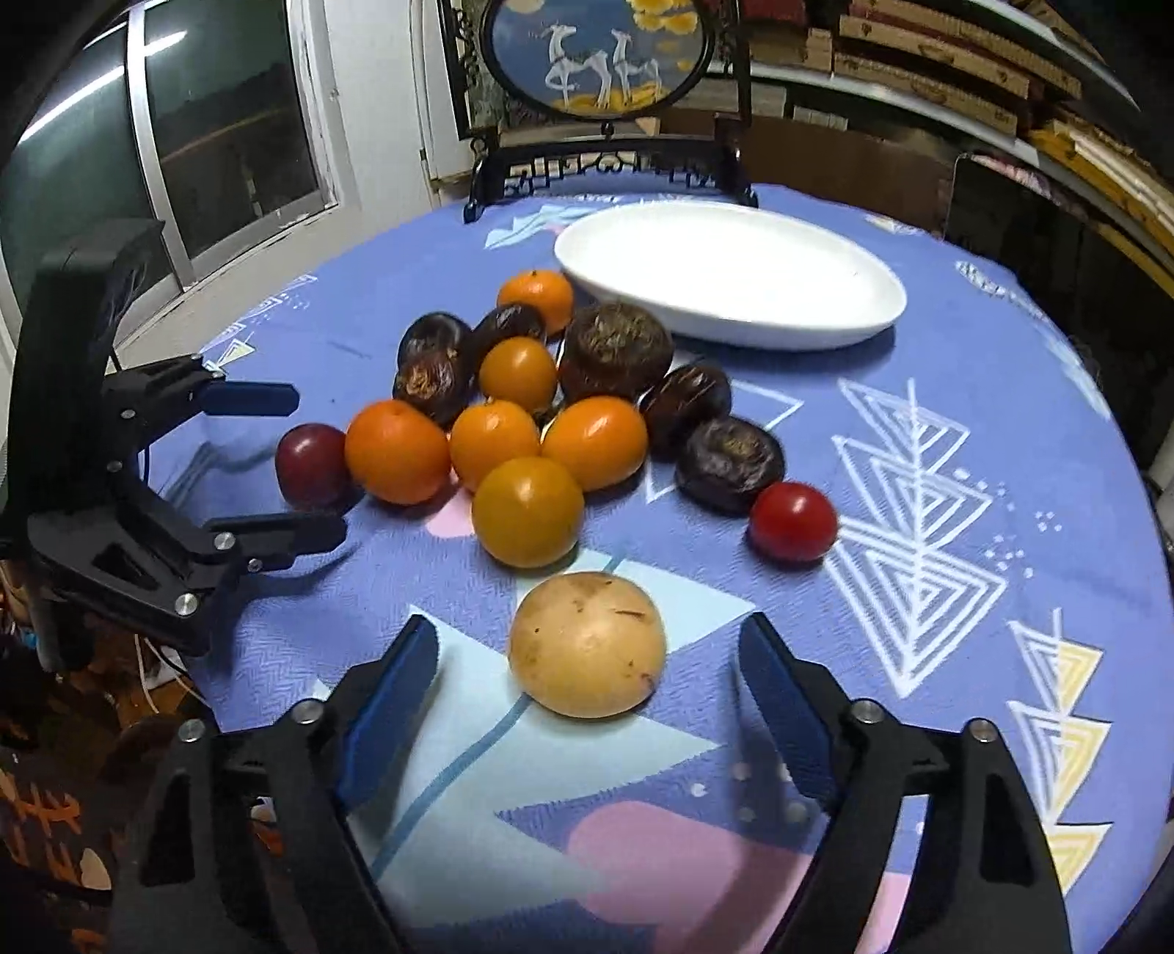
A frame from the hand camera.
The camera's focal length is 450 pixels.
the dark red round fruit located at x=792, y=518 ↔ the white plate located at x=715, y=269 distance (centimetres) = 25.5
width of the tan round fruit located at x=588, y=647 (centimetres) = 4.0
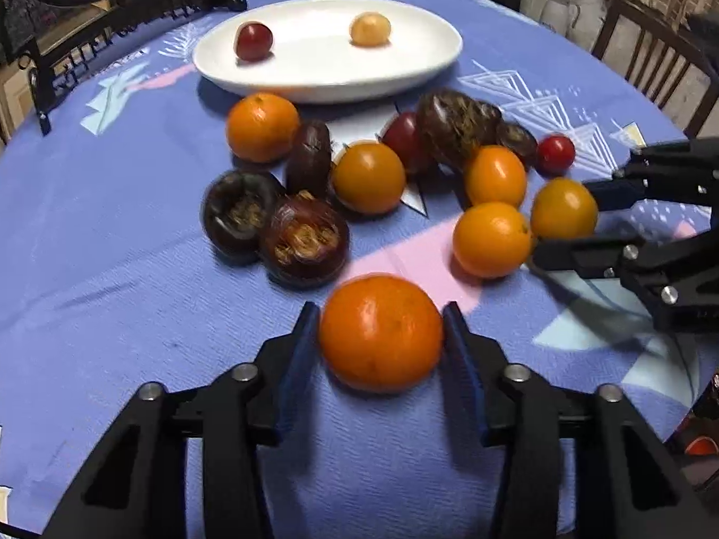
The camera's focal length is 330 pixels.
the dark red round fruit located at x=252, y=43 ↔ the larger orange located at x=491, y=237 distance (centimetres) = 26.5
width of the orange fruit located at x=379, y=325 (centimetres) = 4.2
